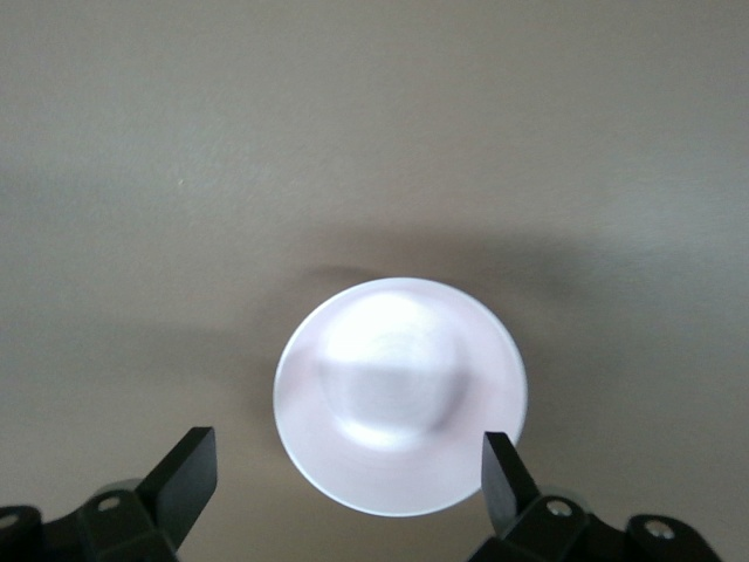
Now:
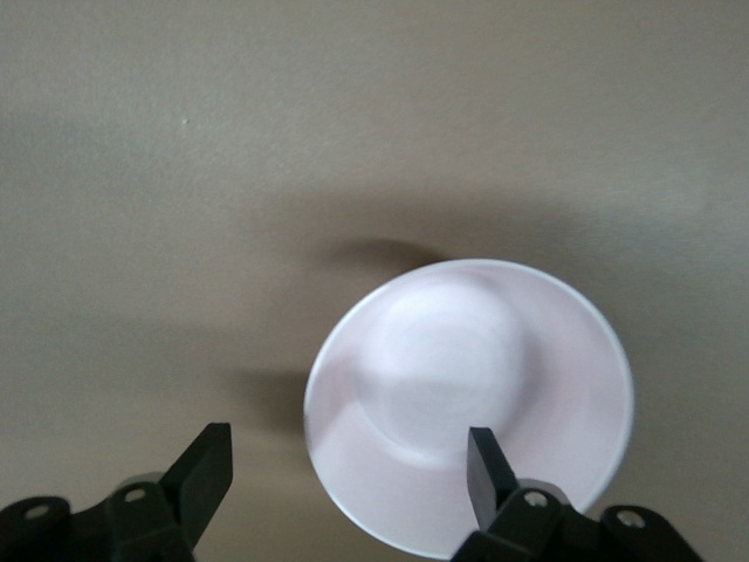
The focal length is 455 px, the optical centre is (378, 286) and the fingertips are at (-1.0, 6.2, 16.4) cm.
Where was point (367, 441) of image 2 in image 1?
[328, 425]
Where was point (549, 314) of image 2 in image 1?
[469, 324]
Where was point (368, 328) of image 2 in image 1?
[325, 331]
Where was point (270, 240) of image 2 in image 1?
[249, 270]
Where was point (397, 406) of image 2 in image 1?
[352, 397]
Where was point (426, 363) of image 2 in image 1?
[375, 361]
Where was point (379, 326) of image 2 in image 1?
[335, 330]
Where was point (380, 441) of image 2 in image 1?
[339, 425]
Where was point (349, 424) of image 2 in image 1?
[312, 410]
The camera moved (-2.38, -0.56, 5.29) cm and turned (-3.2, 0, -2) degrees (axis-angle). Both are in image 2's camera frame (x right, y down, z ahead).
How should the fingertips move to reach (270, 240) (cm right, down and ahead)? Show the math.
Match in image 1: (249, 270)
Lens distortion: small
Corrected for the turn = (249, 270) rotated by (3.2, 0, 2) degrees = (250, 240)
Parallax in x = 250 - 270 = -20 px
Pixels from centre = 250 - 378 = -128 px
Depth = (focal length * move right - pixels from centre * move ahead) / parallax = (455 * (-2.38) - (-128) * 5.29) / (-20) = (-1082.9 - (-677.12)) / (-20) = -405.78 / (-20) = 20.3 cm
Right of the camera = (x - centre x) * depth / focal length = (270 - 378) * 20.3 / 455 = -4.8 cm
Down from the camera = (y - centre y) * depth / focal length = (240 - 286) * 20.3 / 455 = -2.1 cm
Offset = (right, down, depth) - fingertips = (-4.8, -2.1, 20.3) - (-1.0, 6.2, 16.4) = (-3.8, -8.3, 3.9) cm
Between the fingers? no
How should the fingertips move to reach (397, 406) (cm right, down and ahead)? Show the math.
Match in image 1: (352, 397)
Lens distortion: small
Corrected for the turn = (352, 397) rotated by (3.2, 0, 2) degrees = (349, 369)
Parallax in x = 349 - 397 = -48 px
Pixels from centre = 349 - 378 = -29 px
Depth = (focal length * move right - pixels from centre * move ahead) / parallax = (455 * (-2.38) - (-29) * 5.29) / (-48) = (-1082.9 - (-153.41)) / (-48) = -929.49 / (-48) = 19.4 cm
Right of the camera = (x - centre x) * depth / focal length = (397 - 378) * 19.4 / 455 = 0.8 cm
Down from the camera = (y - centre y) * depth / focal length = (406 - 286) * 19.4 / 455 = 5.1 cm
Offset = (right, down, depth) - fingertips = (0.8, 5.1, 19.4) - (-1.0, 6.2, 16.4) = (1.8, -1.1, 3.0) cm
Between the fingers? no
